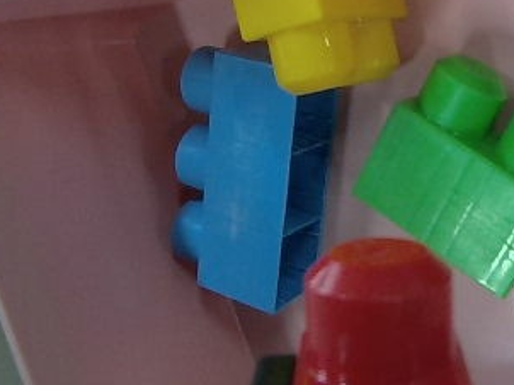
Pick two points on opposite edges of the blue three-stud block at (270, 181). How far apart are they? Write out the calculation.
Actual size ≈ 5.9 cm
Opposite edges: (177, 175), (325, 185)
Apparent size = sqrt((325 - 177)^2 + (185 - 175)^2) = 148 px
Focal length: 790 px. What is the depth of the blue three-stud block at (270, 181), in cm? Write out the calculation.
Distance from the camera = focal length * actual size / apparent size = 790 * 5.9 / 148 = 31.5 cm
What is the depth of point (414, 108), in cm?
26.8
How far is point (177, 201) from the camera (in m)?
0.344
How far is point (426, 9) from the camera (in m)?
0.293
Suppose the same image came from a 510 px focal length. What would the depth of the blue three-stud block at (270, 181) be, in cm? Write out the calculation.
Distance from the camera = focal length * actual size / apparent size = 510 * 5.9 / 148 = 20.3 cm
